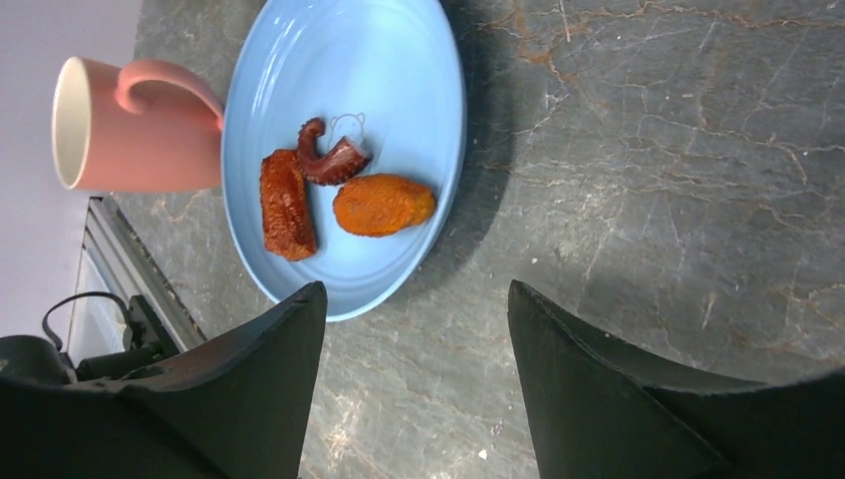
Query: Would the gripper be moving toward the light blue plate at pixel (x=350, y=62) if it shifted to the right? Answer yes or no.
Result: no
Query: What horizontal direction, left or right, takes the pink mug to the light blue plate at pixel (x=350, y=62) in this picture?
Result: right
Query: Picture the gripper moving 0.3 m forward the way it points: would its fingertips end up short of the light blue plate at pixel (x=350, y=62)? Answer yes or no.
Result: no
